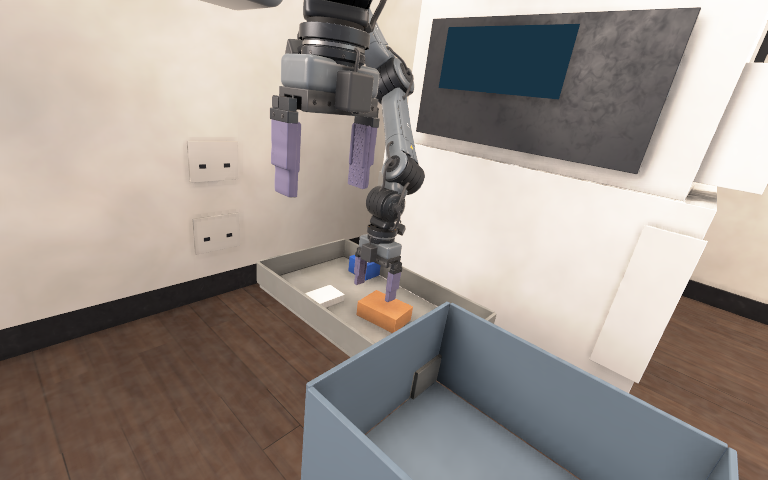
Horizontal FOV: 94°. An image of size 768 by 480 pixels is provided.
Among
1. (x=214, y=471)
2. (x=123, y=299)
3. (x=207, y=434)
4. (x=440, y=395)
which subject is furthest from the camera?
(x=123, y=299)

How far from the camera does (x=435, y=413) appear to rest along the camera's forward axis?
0.620m

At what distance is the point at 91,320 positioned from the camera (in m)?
1.481

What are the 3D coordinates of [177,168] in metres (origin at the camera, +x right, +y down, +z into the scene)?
(-0.881, -0.305, 1.530)

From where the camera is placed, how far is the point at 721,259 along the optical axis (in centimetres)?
244.9

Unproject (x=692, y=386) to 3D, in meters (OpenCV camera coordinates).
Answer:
(1.434, 0.681, 1.667)

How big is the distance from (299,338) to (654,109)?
4.985 feet

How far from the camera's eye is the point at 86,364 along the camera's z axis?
134.3 cm

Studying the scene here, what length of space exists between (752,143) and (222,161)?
6.019 ft

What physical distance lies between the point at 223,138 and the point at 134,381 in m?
1.043

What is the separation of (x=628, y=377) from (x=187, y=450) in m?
1.367

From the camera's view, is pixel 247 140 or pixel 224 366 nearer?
pixel 224 366

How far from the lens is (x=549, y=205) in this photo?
3.873ft

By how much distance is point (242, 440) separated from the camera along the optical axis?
1138 mm

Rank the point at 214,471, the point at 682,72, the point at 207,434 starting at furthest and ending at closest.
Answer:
the point at 207,434 > the point at 214,471 > the point at 682,72

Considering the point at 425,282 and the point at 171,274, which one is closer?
the point at 425,282

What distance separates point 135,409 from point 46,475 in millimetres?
249

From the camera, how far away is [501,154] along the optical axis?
4.217ft

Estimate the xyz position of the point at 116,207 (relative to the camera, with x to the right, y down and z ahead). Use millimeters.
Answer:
(-1055, -128, 1414)

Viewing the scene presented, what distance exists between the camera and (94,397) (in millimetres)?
1216

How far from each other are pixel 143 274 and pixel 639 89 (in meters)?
1.920

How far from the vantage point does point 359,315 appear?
0.861 m

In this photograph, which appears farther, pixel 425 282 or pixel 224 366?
pixel 224 366
